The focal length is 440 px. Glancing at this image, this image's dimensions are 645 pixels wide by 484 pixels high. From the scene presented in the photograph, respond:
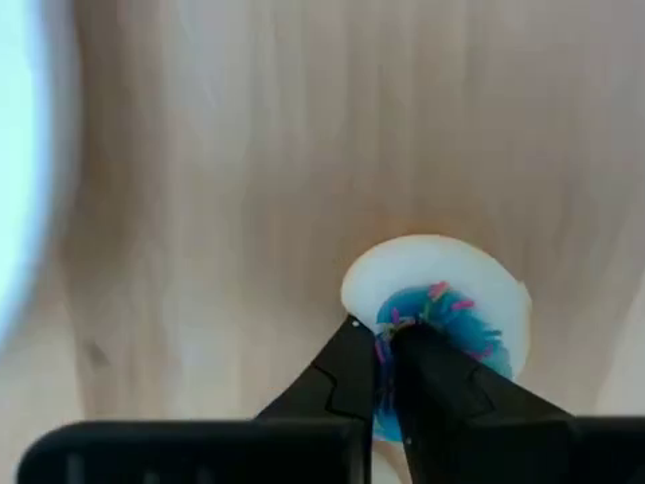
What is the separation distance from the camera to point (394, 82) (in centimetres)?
10.1

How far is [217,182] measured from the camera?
112 mm

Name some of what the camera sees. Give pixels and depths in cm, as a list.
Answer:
- mini blue donut (460, 303): 9.7 cm

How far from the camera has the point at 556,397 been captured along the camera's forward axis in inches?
5.03

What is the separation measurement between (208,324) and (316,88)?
72 millimetres

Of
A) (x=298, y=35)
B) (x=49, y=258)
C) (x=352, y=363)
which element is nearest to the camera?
(x=352, y=363)

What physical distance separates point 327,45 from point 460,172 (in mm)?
44

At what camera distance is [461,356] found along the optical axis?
0.252ft

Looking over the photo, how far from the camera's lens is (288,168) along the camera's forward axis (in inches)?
4.31

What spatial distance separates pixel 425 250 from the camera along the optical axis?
0.323 ft

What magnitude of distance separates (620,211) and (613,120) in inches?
0.92

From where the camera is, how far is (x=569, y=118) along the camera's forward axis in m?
0.101

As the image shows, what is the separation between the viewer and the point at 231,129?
10.7 centimetres

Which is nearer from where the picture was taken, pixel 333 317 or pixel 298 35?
pixel 298 35

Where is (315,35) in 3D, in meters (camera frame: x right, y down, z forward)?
(-0.002, -0.047, 0.098)

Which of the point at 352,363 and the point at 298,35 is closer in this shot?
the point at 352,363

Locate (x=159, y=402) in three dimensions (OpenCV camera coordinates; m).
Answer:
(-0.052, 0.051, 0.139)
